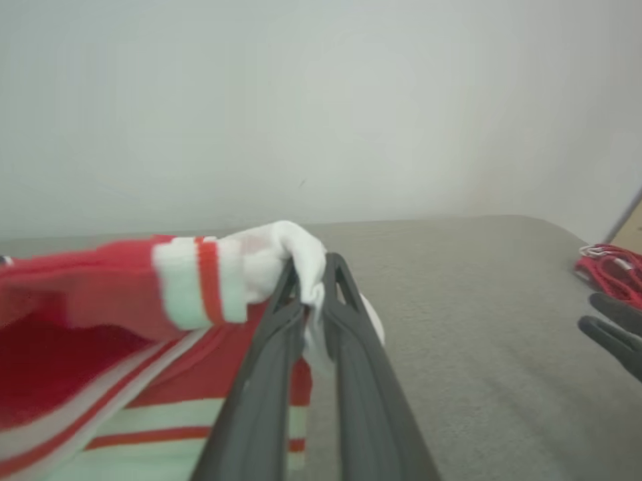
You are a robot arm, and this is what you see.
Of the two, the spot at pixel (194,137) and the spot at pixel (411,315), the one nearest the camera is the spot at pixel (411,315).
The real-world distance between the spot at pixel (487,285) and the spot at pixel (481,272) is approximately 28 millimeters.
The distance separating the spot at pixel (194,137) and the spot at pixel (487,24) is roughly 504 millimeters.
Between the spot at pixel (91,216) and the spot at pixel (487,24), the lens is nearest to the spot at pixel (91,216).
